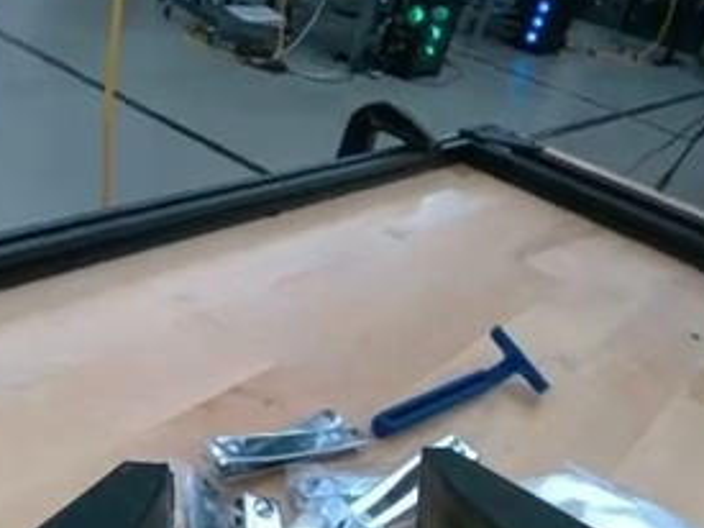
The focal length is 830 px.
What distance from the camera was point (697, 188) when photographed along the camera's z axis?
132.31 inches

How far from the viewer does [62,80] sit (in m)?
3.227

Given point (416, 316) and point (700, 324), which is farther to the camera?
point (700, 324)

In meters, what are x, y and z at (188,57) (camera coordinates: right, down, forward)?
(-0.780, -0.966, 3.909)

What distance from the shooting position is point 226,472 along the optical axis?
0.969 feet

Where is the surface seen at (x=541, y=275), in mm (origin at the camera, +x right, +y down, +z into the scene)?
(121, 9, 575)

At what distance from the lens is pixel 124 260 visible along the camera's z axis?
42.8 cm

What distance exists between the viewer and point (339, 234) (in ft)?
1.777

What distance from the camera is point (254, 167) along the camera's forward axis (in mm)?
2873

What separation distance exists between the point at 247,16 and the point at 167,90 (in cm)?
93.0

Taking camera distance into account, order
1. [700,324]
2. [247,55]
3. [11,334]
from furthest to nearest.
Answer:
[247,55]
[700,324]
[11,334]

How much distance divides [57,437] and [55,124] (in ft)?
8.903

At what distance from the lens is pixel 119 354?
353mm

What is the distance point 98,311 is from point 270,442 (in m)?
0.118

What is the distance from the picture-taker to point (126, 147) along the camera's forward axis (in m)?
2.766

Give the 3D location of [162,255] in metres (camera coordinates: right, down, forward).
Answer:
(-0.105, -0.005, 0.447)

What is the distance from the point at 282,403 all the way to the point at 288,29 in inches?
165.42

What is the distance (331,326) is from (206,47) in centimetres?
398.0

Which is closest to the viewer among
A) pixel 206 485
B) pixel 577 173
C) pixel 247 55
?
pixel 206 485

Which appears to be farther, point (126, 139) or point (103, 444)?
point (126, 139)

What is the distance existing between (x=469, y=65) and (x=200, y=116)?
2050 mm

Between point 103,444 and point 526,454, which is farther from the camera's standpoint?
point 526,454

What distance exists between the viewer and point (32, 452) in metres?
0.283
